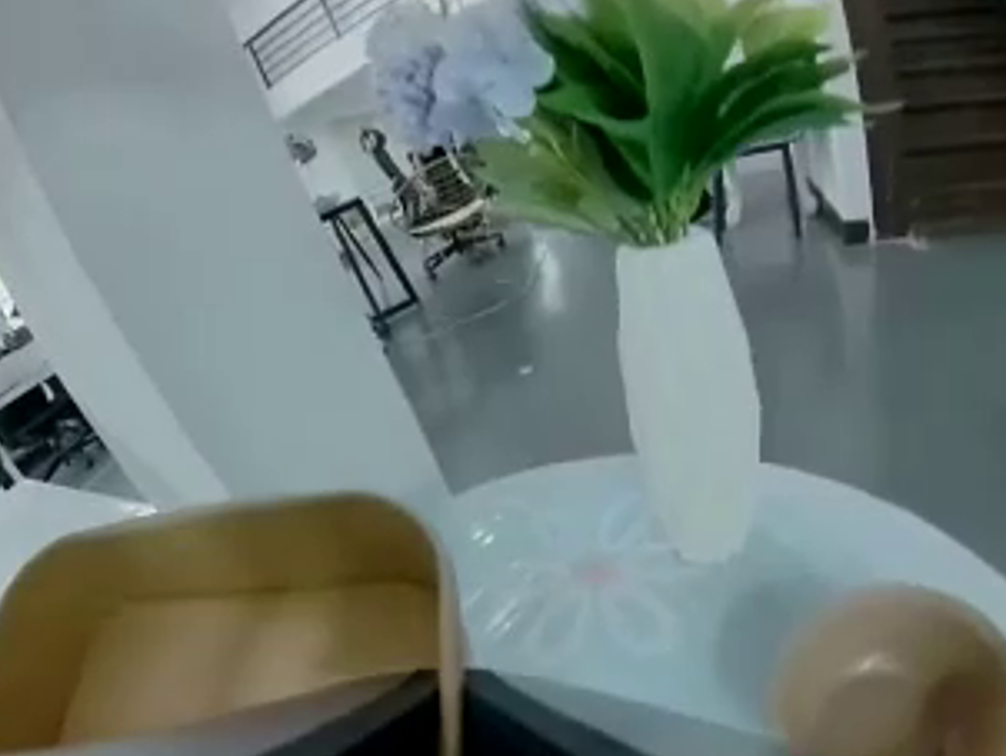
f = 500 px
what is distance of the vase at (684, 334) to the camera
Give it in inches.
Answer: 9.1 inches
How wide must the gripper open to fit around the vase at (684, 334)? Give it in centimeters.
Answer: 7.0 centimeters
